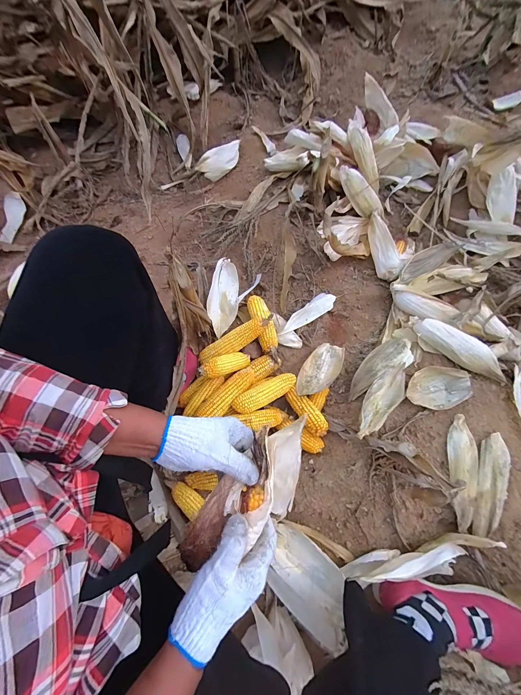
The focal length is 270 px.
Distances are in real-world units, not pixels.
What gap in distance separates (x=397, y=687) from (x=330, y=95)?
1729 mm

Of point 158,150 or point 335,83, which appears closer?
point 158,150

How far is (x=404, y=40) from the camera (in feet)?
4.70

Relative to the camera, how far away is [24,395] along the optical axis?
0.891 feet

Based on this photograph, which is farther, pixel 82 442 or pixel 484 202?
pixel 484 202

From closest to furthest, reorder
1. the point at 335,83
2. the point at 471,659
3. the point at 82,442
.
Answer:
the point at 82,442 → the point at 471,659 → the point at 335,83

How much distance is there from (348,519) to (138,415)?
510 millimetres

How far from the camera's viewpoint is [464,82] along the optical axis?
132.3 cm

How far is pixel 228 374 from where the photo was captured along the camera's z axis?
68.6 cm

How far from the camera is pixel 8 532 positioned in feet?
0.62

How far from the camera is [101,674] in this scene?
0.27 metres

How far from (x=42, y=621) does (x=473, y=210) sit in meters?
1.31

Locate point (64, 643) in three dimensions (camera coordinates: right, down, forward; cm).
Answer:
(-14.3, 21.6, 19.9)

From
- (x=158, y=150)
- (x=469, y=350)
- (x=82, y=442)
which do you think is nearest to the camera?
(x=82, y=442)

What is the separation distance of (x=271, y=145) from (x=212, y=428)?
1088 mm

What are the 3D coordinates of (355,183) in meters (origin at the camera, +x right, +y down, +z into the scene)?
(0.285, -0.494, 0.823)

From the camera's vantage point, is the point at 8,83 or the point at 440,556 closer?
the point at 440,556

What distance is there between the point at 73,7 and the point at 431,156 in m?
1.13

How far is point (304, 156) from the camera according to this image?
0.84 m

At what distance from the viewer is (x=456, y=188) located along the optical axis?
95.2 cm

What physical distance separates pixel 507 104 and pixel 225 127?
49.18 inches

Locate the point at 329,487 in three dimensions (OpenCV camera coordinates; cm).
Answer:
(14.7, 29.7, 58.2)

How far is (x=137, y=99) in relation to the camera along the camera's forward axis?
902 millimetres
